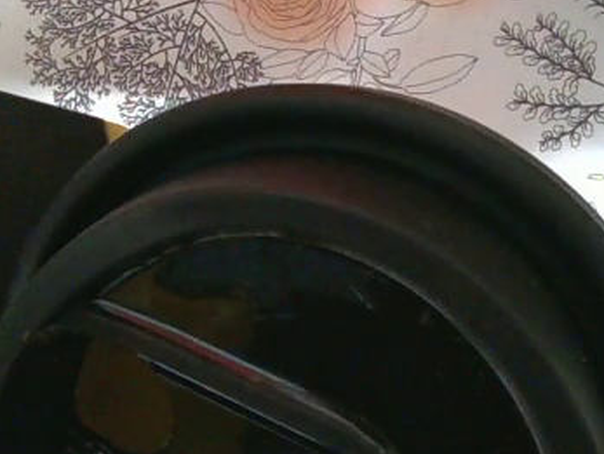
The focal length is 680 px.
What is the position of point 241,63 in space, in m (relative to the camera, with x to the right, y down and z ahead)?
(-0.017, -0.047, 0.193)

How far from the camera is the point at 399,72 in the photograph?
7.07 inches

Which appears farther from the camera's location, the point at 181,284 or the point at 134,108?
the point at 134,108

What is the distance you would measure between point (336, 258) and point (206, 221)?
13 millimetres

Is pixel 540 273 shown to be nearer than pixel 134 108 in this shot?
Yes

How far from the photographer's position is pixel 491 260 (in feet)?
0.21

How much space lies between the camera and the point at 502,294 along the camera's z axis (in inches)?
2.42

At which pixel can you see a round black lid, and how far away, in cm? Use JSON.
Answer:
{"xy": [322, 286], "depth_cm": 6.9}

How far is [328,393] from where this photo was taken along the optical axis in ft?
0.23

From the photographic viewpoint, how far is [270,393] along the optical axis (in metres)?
0.07

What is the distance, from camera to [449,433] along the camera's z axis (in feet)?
0.22

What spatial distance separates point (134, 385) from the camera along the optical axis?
0.08 m

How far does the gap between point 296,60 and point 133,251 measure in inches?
5.07

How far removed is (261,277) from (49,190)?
5.9cm

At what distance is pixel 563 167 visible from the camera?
0.17 meters

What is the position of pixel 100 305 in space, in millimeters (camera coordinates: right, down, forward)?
(-22, 8, 74)
